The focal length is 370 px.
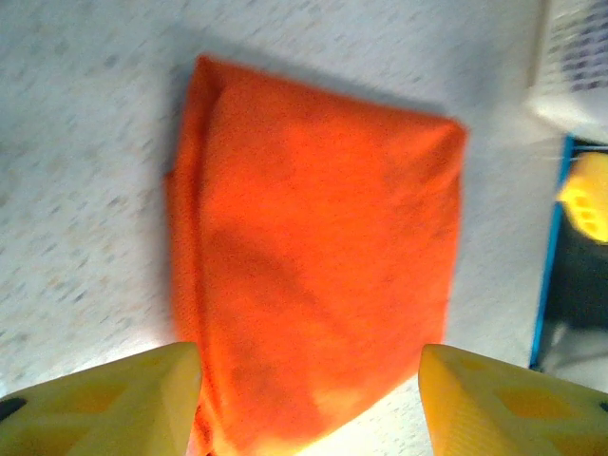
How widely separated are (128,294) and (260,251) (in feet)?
0.189

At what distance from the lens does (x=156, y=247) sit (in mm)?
157

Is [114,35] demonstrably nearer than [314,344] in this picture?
Yes

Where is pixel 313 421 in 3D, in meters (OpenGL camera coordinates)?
(0.005, -0.103, -0.195)

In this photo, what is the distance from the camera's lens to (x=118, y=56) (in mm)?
135

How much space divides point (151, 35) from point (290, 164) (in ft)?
0.244

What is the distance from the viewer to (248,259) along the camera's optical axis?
0.162 m

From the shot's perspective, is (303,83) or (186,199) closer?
(186,199)

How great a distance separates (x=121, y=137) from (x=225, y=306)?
0.260 feet

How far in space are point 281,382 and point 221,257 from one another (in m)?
0.070

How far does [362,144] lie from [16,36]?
0.148 meters

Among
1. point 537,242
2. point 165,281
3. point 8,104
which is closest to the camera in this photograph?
point 8,104

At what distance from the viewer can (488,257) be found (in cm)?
40.6

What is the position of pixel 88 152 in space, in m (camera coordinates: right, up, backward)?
(-0.079, 0.028, -0.134)

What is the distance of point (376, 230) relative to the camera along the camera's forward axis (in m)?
0.215

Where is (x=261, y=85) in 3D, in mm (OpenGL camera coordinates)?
(-18, 59, -154)

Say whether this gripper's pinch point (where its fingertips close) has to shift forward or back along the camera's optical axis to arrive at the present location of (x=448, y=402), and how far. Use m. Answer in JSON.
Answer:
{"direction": "back", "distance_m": 0.018}

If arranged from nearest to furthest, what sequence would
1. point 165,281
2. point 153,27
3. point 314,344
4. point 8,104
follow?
1. point 8,104
2. point 153,27
3. point 165,281
4. point 314,344

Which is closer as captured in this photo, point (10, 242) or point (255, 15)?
point (10, 242)

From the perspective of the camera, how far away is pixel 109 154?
0.139 m

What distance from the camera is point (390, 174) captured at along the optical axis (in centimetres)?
21.8

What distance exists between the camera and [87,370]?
0.073 meters

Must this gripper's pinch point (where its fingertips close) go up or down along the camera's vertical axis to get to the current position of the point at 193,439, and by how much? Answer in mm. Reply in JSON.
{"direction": "down", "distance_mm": 62}

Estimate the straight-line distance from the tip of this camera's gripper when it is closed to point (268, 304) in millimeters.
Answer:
79

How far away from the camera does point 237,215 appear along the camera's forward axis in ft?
0.508

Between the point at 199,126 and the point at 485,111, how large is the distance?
298 millimetres

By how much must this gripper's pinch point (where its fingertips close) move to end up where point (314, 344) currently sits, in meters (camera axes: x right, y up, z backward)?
(0.004, -0.026, -0.097)
